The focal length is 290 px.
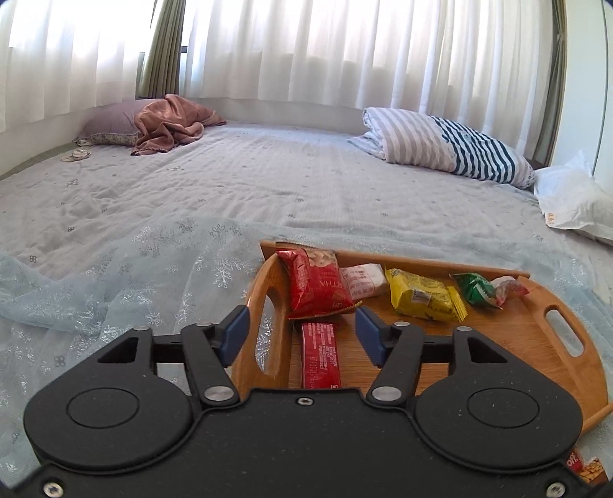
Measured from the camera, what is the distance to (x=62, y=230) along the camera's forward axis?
29.5cm

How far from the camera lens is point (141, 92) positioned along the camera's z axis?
1.080 m

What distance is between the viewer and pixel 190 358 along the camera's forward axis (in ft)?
0.245

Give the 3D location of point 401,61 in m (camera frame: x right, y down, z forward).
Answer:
(0.499, -0.934, 1.211)

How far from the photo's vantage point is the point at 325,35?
118.5cm

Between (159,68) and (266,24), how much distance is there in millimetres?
581

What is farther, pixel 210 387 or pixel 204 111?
pixel 204 111

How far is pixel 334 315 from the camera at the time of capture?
245mm

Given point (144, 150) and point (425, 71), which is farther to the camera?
point (425, 71)

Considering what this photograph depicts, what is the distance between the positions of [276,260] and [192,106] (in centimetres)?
114.7

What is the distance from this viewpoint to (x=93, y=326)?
0.599 ft

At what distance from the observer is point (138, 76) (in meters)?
1.052

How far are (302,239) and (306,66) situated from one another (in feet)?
4.176

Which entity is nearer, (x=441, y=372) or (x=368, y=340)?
(x=368, y=340)

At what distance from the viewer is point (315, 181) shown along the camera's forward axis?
61.4 centimetres

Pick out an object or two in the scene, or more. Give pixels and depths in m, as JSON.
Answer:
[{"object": "red nut packet", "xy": [317, 283], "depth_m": 0.234}, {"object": "pale wrapped snack", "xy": [362, 281], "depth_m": 0.265}, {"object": "yellow packet", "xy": [421, 295], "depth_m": 0.241}, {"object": "pink candy", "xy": [512, 287], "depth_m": 0.273}, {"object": "green packet", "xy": [477, 289], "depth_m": 0.266}, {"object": "red bar", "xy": [320, 354], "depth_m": 0.187}]

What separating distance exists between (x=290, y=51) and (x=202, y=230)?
134.0cm

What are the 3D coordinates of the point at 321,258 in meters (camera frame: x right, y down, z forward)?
(0.014, 0.015, 0.254)
